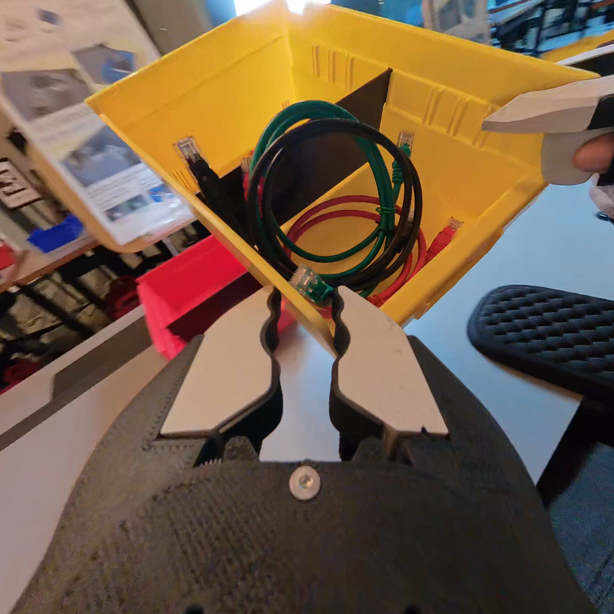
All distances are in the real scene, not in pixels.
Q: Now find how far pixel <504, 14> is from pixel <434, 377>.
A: About 5.027 m
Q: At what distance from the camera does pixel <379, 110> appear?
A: About 0.232 m
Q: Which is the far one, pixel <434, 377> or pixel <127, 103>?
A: Pixel <127, 103>
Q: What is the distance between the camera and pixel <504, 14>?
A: About 2.994 m
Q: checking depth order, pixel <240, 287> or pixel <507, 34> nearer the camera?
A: Pixel <240, 287>
